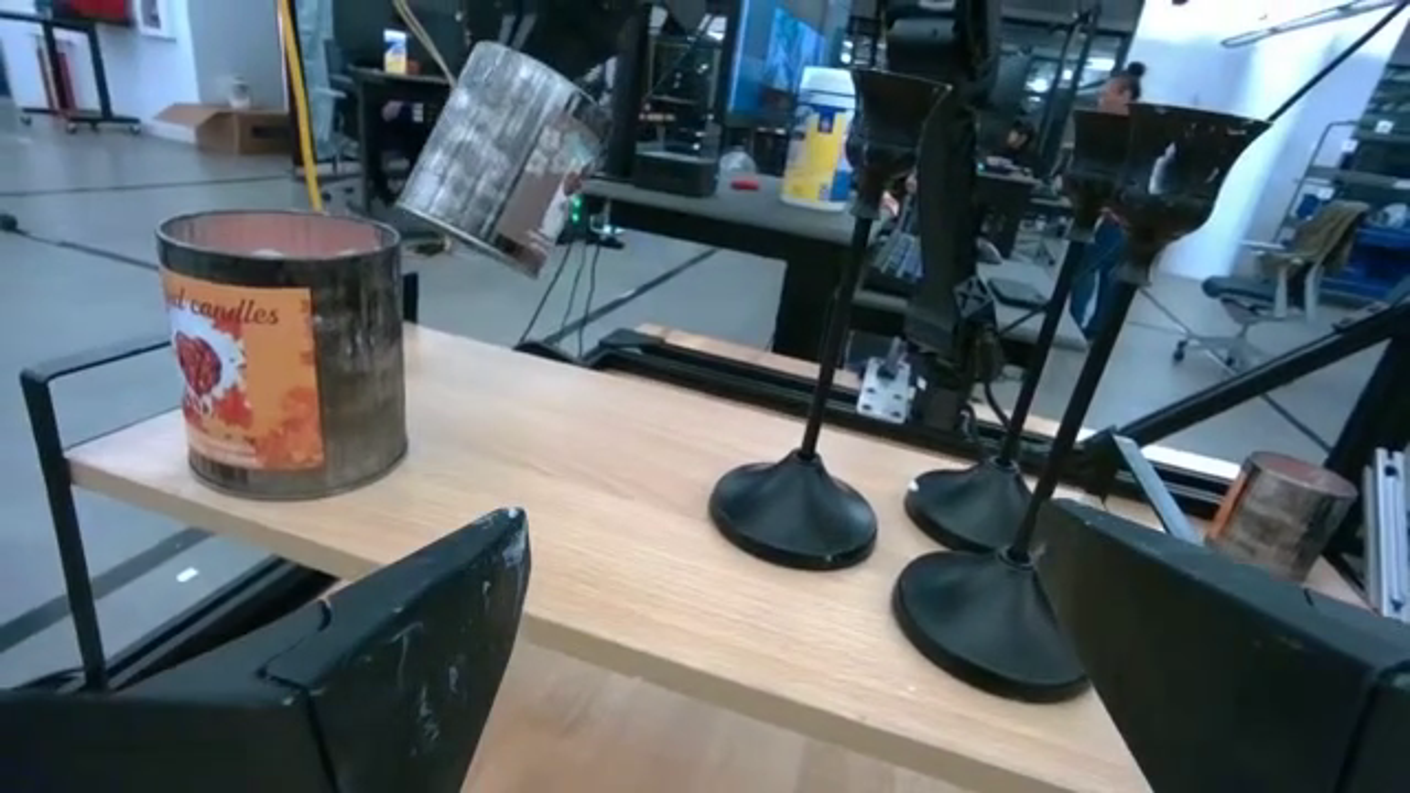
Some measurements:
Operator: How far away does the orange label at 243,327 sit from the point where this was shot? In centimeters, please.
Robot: 22.4
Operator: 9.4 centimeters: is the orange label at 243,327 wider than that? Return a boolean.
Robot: false
